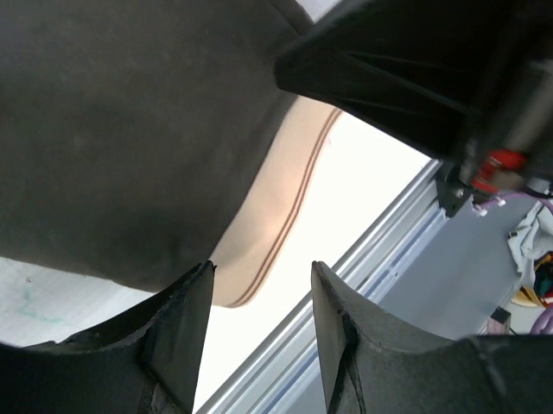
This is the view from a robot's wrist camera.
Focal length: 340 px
### The point at (x=92, y=205) to the point at (x=537, y=285), how far? Answer in metres.
1.317 m

### How far off is the dark cloth at (x=111, y=130) from whoever took this picture? Answer in metres. If it isn't there, say N/A.
0.137 m

### Let me know the depth of the point at (x=212, y=318). Answer in metres.
0.218 m

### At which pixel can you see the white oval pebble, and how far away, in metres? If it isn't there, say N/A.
N/A

